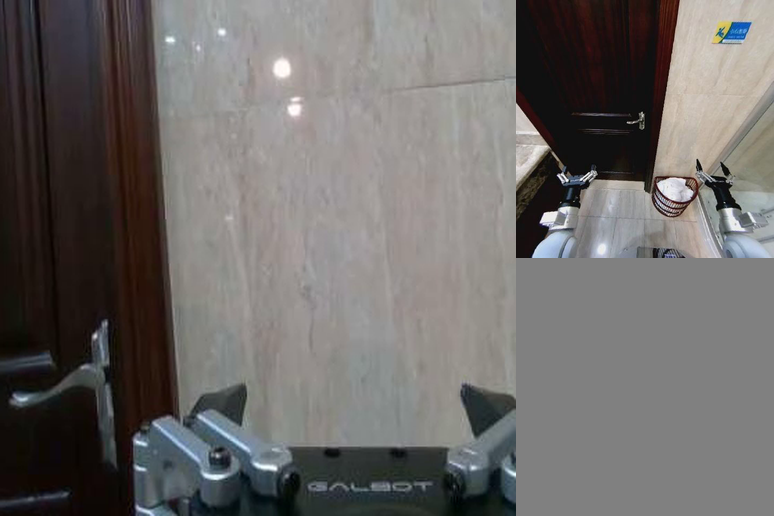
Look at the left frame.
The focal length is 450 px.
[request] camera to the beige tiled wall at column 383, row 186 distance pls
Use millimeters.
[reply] approx. 497 mm
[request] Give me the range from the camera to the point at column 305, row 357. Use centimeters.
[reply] approx. 51.1 cm
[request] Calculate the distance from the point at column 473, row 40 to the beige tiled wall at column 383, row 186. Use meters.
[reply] approx. 0.166 m
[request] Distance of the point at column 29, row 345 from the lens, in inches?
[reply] approx. 26.2 in
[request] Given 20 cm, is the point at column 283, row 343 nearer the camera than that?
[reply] no
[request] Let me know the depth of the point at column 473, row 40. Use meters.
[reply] approx. 0.480 m
